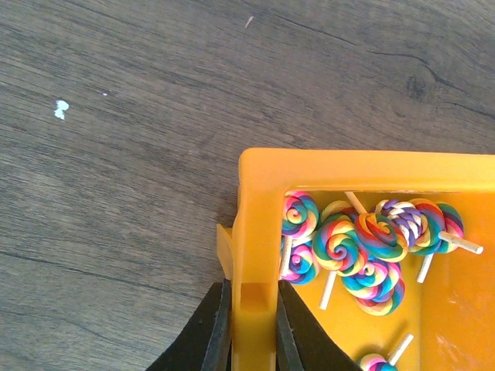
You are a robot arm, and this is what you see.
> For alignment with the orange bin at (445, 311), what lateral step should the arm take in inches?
Right 4 in.
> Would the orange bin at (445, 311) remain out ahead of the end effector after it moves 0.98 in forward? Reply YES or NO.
YES.
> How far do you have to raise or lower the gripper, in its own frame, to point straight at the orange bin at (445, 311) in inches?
Down 2 in.
